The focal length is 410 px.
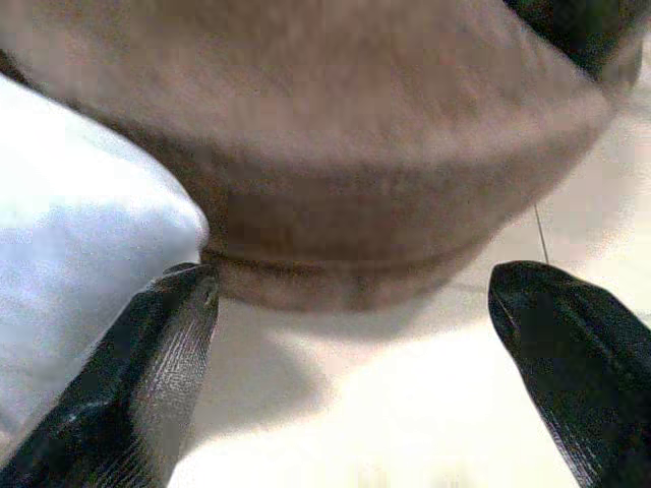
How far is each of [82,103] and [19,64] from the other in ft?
0.144

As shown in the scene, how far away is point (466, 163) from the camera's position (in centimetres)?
28.1

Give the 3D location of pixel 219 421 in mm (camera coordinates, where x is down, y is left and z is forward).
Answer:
(212, 124, 485)

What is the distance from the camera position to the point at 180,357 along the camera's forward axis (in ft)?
0.247

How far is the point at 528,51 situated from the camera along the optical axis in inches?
12.41

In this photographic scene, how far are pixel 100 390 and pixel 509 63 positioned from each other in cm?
33.0

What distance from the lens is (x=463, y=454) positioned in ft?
1.611

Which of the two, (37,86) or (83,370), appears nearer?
(83,370)

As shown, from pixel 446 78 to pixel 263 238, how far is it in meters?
0.177

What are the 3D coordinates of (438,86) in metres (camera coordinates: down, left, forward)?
(-0.102, -0.075, 0.265)

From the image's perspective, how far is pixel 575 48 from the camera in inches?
11.88

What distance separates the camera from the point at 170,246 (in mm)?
200

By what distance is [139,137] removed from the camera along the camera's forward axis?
10.11 inches

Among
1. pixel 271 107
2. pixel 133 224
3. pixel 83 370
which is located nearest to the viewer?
pixel 83 370

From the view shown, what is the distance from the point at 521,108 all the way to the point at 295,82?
162mm

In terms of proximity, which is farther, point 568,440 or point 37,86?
point 37,86

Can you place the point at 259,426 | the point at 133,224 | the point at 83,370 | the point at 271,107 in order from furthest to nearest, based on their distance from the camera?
the point at 259,426 > the point at 271,107 > the point at 133,224 > the point at 83,370

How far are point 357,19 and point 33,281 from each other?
0.790ft

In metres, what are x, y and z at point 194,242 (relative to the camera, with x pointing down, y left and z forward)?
(0.000, 0.066, 0.209)

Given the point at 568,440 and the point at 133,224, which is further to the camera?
the point at 133,224

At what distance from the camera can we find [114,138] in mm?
227

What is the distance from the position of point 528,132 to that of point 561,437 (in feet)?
0.873

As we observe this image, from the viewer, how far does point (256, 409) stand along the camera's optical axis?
49.9cm
